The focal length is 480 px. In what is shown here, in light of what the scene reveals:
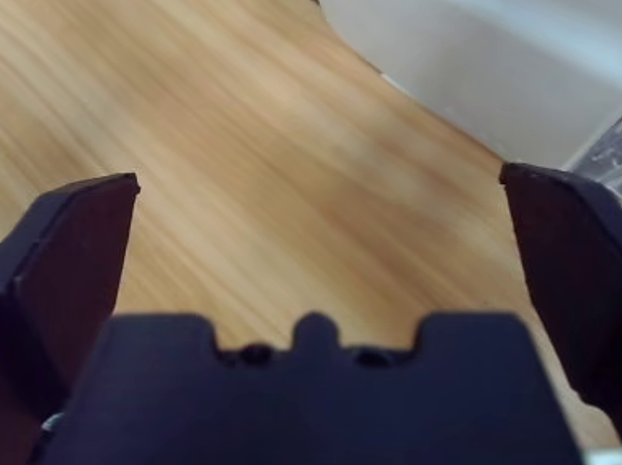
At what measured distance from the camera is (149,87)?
36.1 centimetres

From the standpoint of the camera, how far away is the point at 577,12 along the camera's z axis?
139 millimetres

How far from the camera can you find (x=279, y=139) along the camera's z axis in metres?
0.330

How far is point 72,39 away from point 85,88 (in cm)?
4.7

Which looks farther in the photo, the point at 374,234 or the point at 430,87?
the point at 374,234

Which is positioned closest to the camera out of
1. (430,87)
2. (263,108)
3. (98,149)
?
(430,87)

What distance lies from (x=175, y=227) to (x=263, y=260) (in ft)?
0.230

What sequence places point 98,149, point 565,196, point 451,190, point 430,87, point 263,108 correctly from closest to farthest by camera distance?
1. point 565,196
2. point 430,87
3. point 451,190
4. point 263,108
5. point 98,149

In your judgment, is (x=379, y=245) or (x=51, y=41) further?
(x=51, y=41)

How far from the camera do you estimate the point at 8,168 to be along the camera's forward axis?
385 mm

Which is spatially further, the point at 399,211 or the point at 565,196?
the point at 399,211

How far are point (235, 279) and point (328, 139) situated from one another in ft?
0.369

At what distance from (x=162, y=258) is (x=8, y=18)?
0.263 m

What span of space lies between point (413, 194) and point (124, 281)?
0.685 feet

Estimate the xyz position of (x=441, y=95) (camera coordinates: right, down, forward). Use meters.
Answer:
(0.074, -0.078, 0.269)

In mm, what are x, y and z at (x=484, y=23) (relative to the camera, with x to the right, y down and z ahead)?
(64, -77, 174)

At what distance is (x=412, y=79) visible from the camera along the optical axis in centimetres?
28.2

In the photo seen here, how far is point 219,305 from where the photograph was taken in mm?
326

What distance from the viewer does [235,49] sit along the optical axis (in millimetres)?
347

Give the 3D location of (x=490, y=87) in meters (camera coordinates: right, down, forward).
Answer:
(0.082, -0.066, 0.216)

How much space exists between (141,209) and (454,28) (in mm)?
249

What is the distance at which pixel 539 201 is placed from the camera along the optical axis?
11.0cm

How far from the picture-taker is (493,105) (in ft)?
0.756
